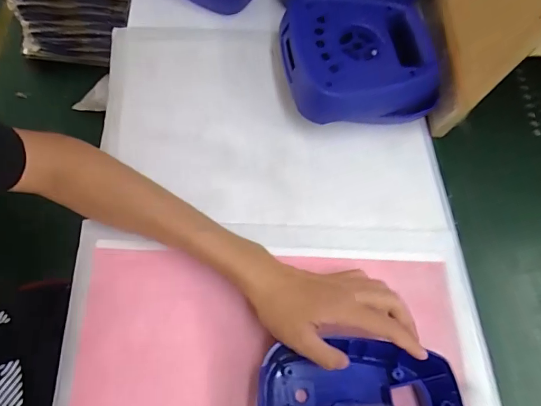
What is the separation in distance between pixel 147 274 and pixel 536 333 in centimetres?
41.3

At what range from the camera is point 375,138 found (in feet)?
1.557

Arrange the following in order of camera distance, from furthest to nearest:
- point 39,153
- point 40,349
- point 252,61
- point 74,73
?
point 74,73
point 252,61
point 40,349
point 39,153

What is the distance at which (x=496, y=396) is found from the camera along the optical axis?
1.387ft

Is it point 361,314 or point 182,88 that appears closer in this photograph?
point 361,314

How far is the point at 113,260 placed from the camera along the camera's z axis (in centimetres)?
39.7

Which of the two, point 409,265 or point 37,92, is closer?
point 409,265

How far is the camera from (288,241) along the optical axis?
0.433 m

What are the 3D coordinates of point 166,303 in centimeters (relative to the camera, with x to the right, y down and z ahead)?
(-10.4, 9.8, 39.0)

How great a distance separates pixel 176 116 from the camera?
0.467m

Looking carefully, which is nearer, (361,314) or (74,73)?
(361,314)

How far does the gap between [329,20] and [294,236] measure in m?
0.261

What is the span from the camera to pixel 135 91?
473 millimetres

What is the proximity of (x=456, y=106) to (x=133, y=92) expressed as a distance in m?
0.384

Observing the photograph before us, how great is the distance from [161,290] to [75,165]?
0.147 meters

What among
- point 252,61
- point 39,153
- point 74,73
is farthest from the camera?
point 74,73

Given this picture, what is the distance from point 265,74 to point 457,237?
0.969ft

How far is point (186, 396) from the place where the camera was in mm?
368

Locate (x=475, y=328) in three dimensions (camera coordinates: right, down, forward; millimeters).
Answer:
(209, 127, 443)

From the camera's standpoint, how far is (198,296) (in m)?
0.391

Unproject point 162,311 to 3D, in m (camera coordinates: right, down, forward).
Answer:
(-0.108, 0.105, 0.388)

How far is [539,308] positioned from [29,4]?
4.253ft

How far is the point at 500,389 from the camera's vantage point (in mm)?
428
